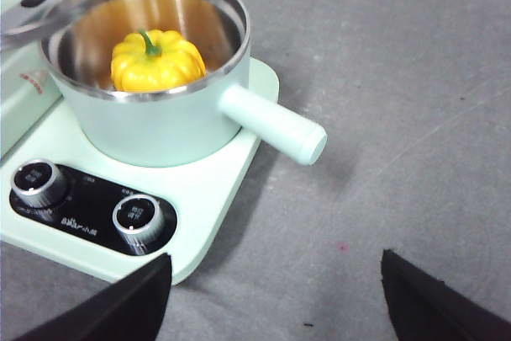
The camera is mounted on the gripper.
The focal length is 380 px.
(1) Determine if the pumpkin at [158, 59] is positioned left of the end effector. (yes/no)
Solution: yes
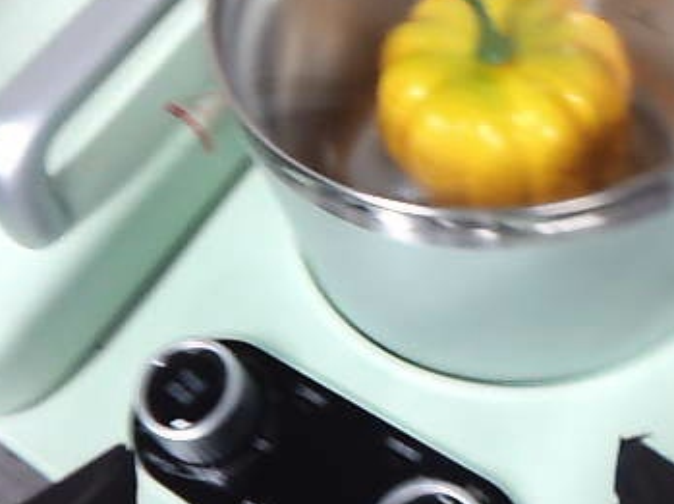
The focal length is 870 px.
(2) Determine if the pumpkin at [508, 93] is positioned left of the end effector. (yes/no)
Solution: no
